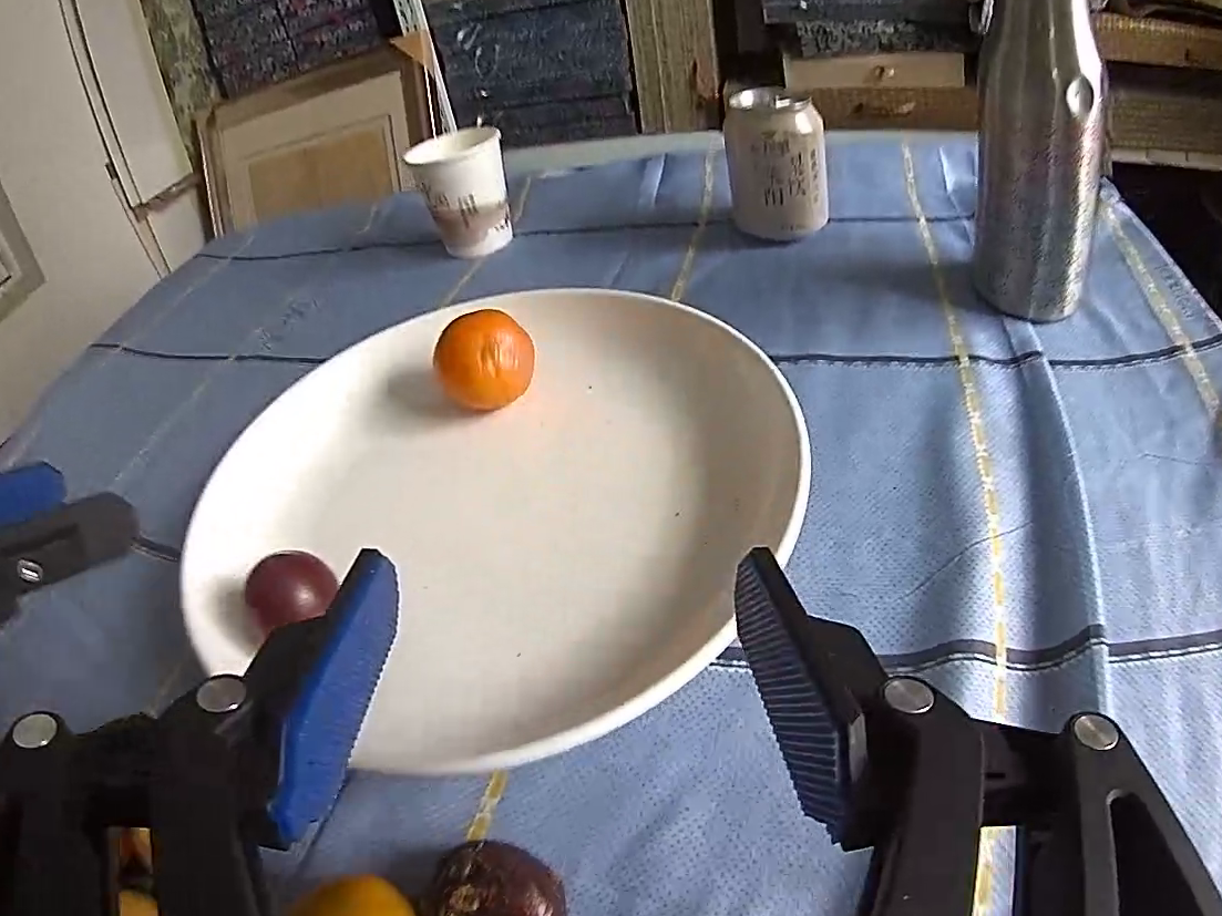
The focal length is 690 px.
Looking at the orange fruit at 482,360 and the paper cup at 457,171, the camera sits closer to the orange fruit.
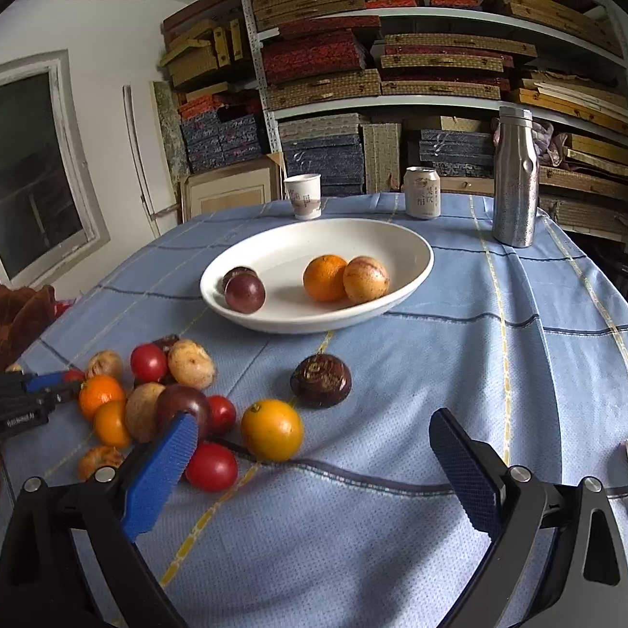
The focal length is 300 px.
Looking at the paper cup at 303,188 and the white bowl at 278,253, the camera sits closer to the white bowl.
